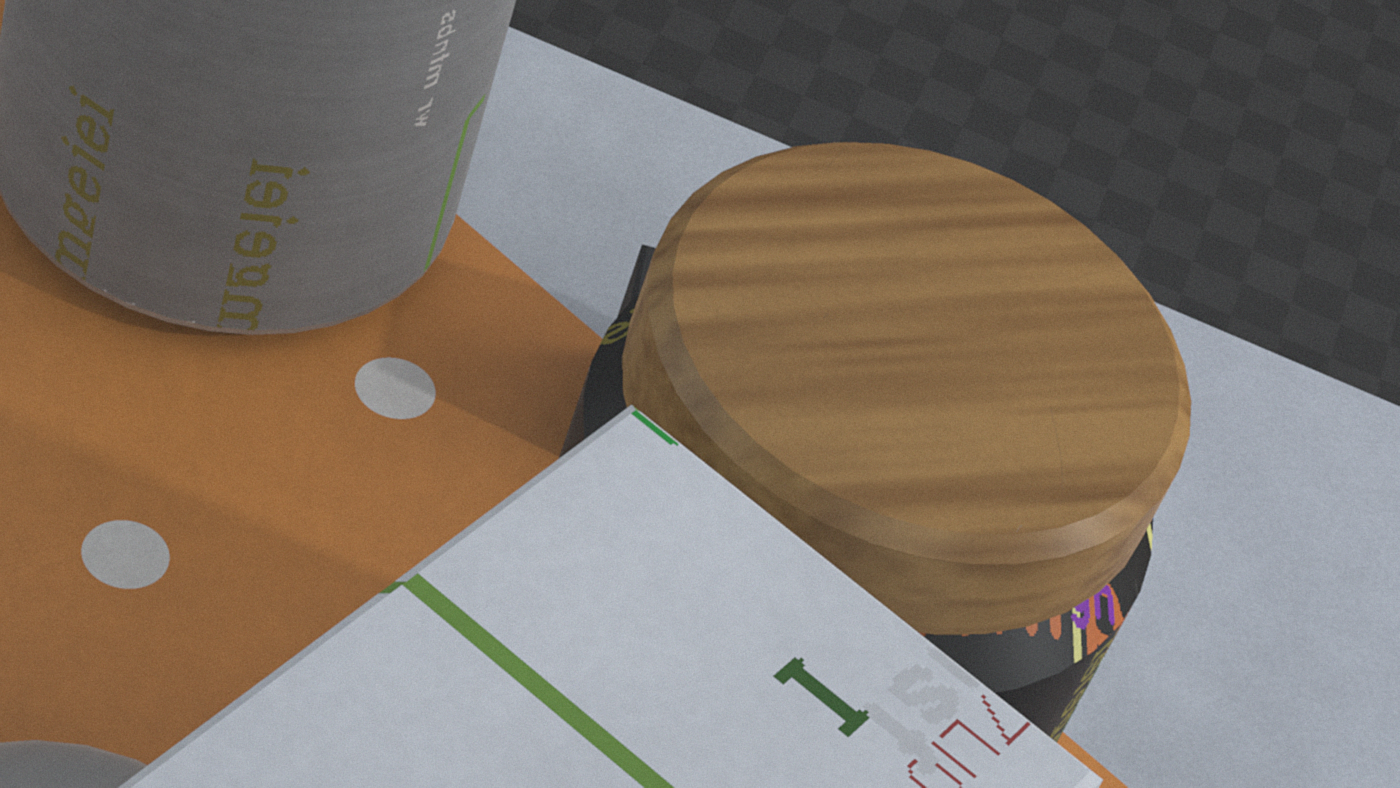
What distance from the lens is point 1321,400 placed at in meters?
0.50

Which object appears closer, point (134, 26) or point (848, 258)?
point (848, 258)

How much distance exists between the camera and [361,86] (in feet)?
1.37

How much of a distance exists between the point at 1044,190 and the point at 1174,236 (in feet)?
0.20

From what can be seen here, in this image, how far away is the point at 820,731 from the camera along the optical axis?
200mm

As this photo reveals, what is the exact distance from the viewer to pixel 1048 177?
151.2cm

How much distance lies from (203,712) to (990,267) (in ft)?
0.41

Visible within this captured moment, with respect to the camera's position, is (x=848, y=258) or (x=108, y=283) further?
(x=108, y=283)

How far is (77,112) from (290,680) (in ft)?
0.81

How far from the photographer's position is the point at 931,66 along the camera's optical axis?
1.54 metres

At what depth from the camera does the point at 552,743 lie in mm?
195

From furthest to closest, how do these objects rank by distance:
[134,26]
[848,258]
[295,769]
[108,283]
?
[108,283] > [134,26] > [848,258] > [295,769]

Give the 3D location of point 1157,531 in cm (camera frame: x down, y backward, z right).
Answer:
(2.0, -47.3, 6.5)

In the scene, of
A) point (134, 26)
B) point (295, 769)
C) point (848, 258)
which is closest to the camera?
point (295, 769)

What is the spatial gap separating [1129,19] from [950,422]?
1308 mm

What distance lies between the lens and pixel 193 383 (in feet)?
1.46

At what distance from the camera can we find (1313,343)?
4.862 feet

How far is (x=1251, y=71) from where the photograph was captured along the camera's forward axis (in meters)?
1.60

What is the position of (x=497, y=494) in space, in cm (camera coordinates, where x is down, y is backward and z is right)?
(1.3, -44.6, -2.7)

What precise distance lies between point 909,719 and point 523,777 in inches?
0.99

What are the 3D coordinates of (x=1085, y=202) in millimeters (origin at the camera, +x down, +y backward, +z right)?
(-87, -1507, 175)

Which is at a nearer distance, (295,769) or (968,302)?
(295,769)

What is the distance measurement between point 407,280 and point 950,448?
154 millimetres
